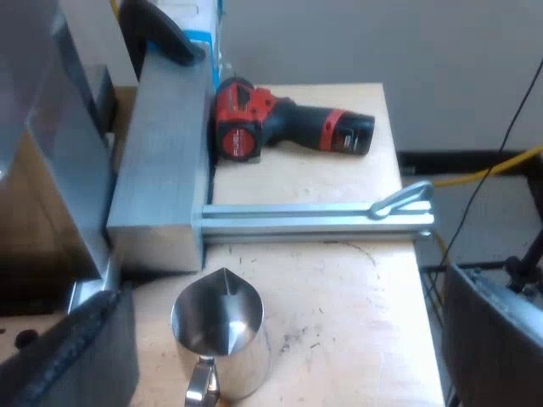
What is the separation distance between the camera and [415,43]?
1230 millimetres

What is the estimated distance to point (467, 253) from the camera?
1.42 m

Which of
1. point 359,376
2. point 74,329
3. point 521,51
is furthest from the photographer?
point 521,51

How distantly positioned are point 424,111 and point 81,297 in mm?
1141

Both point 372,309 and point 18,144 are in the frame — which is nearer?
point 18,144

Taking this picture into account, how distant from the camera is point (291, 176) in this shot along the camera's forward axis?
60.5 cm

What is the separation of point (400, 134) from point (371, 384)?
43.03 inches

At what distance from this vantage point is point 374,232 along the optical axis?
1.779 ft

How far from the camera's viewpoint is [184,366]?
418 mm

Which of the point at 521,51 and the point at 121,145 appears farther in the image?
the point at 521,51

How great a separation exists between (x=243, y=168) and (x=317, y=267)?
6.29 inches

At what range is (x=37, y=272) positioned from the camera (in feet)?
1.50

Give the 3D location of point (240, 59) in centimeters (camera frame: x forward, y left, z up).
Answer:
(127.1, 9.4, 37.5)

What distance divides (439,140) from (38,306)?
124.5 cm

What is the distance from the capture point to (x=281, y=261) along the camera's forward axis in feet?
1.76

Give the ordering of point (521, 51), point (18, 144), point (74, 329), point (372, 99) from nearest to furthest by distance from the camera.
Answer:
1. point (74, 329)
2. point (18, 144)
3. point (372, 99)
4. point (521, 51)

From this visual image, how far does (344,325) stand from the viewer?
0.49 metres

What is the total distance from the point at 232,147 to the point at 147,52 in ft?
0.54

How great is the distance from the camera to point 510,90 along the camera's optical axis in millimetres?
1325

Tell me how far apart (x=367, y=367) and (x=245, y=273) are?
0.15m

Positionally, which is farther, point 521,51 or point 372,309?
point 521,51

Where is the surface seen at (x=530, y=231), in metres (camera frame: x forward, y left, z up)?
(1.464, -0.704, -0.051)

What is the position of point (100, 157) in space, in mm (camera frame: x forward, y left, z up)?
(477, 164, 51)
